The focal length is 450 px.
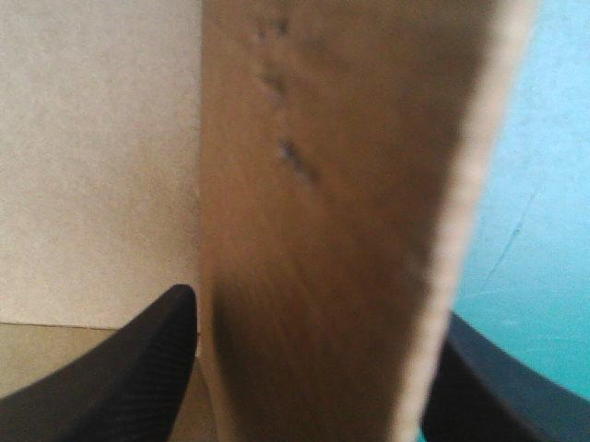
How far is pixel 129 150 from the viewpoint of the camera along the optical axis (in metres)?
0.151

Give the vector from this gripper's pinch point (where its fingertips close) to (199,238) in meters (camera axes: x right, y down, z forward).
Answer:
(-0.034, -0.019, 0.037)

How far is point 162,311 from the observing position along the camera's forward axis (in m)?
0.101

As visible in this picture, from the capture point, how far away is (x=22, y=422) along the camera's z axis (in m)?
0.061

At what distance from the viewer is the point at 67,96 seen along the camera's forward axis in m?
0.145

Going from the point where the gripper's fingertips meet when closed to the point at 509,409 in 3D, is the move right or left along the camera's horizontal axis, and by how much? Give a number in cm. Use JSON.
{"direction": "right", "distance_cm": 3.1}

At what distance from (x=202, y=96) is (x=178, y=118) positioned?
0.036 ft

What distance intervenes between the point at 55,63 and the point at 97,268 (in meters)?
0.070

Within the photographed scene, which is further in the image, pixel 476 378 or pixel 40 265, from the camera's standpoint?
pixel 40 265

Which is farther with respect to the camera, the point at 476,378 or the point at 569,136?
the point at 569,136

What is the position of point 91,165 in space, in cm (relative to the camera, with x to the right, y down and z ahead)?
(-6.7, -1.1, 15.2)

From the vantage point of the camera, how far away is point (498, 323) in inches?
6.64

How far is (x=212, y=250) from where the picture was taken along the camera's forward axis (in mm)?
143

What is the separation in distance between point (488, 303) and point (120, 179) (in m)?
0.137

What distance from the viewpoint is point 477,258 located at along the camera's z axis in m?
0.161

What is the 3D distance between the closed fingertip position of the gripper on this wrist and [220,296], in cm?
2.6

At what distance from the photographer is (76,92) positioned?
0.145m

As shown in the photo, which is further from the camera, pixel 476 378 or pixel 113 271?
pixel 113 271

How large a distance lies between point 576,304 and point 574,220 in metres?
0.033

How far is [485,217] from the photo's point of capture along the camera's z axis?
157mm

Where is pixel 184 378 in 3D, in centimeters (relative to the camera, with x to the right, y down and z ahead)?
(-2.7, 4.4, 11.3)

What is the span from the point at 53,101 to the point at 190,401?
10.8 centimetres

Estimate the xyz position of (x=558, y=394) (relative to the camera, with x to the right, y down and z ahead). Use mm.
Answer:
(42, 31, 74)

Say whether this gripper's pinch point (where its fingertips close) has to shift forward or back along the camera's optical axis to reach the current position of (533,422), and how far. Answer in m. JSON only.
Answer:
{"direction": "back", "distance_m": 0.058}

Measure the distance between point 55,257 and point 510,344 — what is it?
16.8cm
